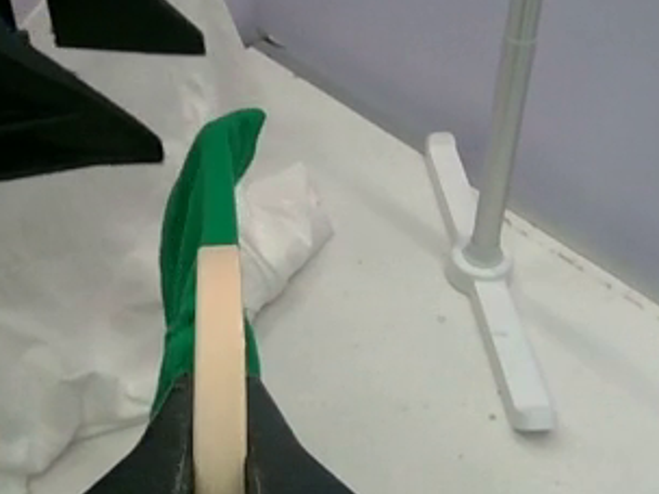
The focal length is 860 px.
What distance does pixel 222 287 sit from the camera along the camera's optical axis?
0.420 feet

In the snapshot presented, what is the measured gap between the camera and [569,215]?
2.905 ft

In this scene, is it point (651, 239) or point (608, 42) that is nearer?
point (608, 42)

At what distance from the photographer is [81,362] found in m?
0.67

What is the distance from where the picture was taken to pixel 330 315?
78.3 cm

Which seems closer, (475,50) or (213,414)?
(213,414)

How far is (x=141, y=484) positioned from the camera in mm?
94

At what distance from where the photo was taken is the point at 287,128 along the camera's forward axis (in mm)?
978

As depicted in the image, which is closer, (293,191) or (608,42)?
(608,42)

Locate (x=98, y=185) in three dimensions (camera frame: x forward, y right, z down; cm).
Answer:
(71.5, -19.8, -5.3)

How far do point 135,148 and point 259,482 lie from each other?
264 millimetres

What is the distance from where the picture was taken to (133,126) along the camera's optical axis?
33.6cm

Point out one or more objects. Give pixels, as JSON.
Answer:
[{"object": "t-shirt", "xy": [211, 180]}, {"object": "hanger", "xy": [220, 365]}]

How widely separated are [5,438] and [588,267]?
0.55 meters

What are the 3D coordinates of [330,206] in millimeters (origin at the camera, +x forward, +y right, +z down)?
(887, -1, -41)

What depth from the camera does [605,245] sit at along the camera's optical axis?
85.8cm

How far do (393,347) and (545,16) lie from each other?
332 millimetres

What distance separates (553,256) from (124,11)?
21.85 inches
